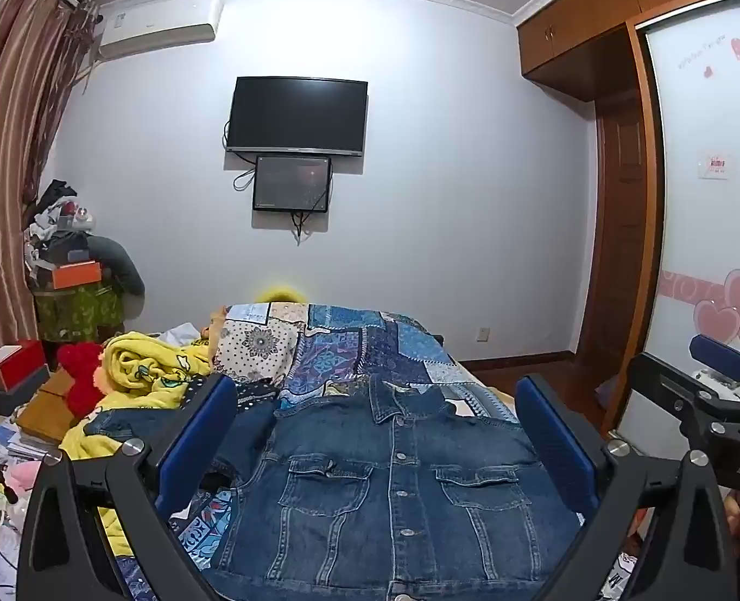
Prompt: Point to the yellow blanket, then give the depth in m.
Response: x=153, y=372, 0.63 m

Prompt: Answer this for the image: point x=350, y=184 closer to the camera than the patchwork bedspread seen at x=354, y=350?
Response: No.

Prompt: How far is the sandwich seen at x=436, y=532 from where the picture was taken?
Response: There isn't a sandwich in this view.

Prompt: distance from point x=538, y=270 to point x=558, y=289?
Response: I'd say 0.26 m.

Prompt: Give a pixel on a dark blue denim jacket, and its distance along the optical axis in m.
Response: x=392, y=497, 0.39 m

Prompt: Of the TV seen at x=297, y=117 and point x=454, y=314, is the latter farther from the camera?
Response: Yes.

